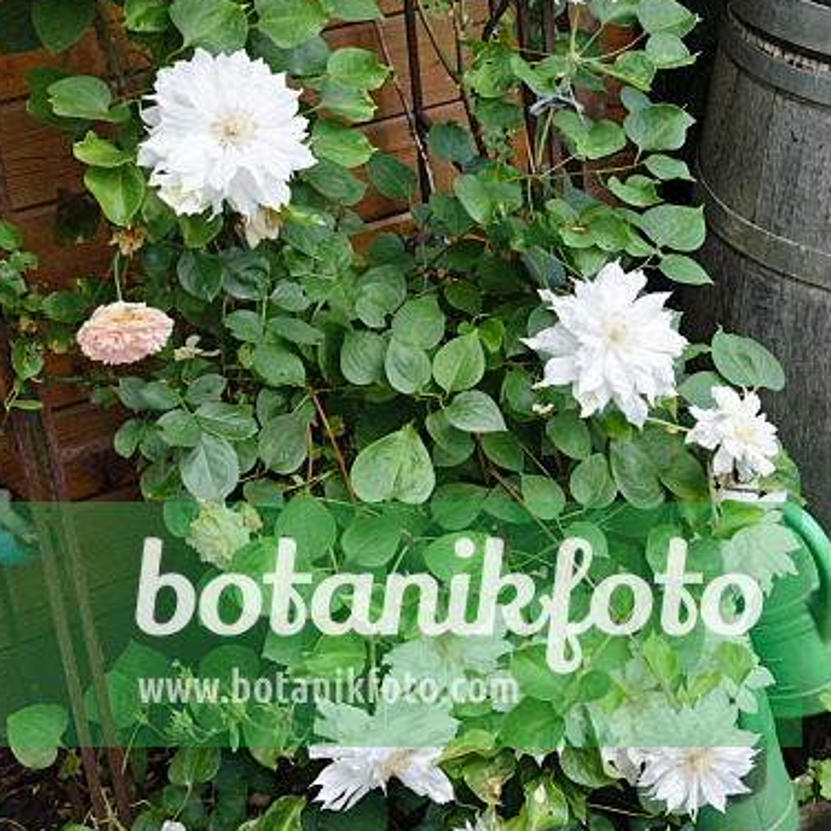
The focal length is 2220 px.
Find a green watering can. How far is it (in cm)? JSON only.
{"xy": [805, 630], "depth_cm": 273.8}
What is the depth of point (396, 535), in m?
2.494
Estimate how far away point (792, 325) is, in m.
2.826
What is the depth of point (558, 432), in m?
2.519
